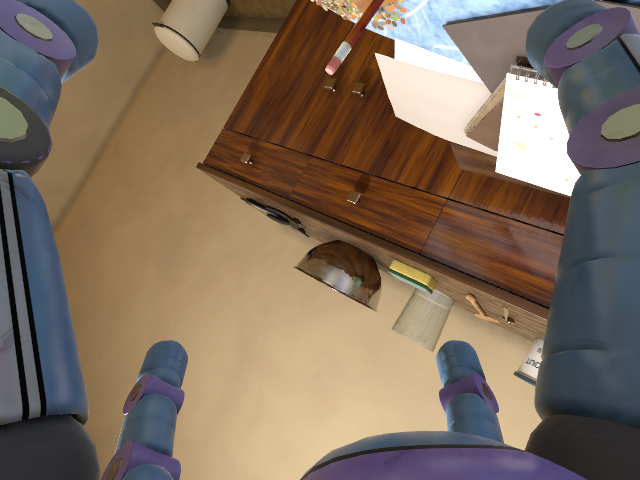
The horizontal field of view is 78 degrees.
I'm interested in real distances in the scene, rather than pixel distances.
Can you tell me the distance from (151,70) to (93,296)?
4.850 ft

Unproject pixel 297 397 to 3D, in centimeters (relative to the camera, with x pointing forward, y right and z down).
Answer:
(133.2, -7.6, 52.9)

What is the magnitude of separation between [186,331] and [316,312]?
62.2cm

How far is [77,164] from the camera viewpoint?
244.6 centimetres

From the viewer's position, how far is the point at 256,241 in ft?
5.407

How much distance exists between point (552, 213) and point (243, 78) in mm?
1768

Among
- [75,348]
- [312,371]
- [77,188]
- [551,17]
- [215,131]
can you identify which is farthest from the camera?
[77,188]

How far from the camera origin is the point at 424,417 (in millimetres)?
1128

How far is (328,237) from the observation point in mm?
1176

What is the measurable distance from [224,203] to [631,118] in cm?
181.8

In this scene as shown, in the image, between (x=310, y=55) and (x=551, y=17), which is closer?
(x=551, y=17)

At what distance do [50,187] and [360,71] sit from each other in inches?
86.07

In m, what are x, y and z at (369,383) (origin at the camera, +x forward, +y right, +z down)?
(1.233, 0.154, 0.446)

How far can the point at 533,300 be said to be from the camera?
0.676 metres

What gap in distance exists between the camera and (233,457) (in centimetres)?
137.1

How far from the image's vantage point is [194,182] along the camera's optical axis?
1971 mm

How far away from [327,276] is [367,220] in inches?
7.12

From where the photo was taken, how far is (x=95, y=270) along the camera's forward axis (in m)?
2.123

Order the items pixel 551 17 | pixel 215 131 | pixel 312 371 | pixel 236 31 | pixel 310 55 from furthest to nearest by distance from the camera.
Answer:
1. pixel 236 31
2. pixel 215 131
3. pixel 312 371
4. pixel 310 55
5. pixel 551 17

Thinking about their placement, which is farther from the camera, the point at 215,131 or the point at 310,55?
the point at 215,131

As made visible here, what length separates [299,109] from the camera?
1104 millimetres

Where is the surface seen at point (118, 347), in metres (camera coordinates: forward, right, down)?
(1.835, -0.933, 0.498)

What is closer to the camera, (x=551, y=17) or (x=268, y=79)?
(x=551, y=17)
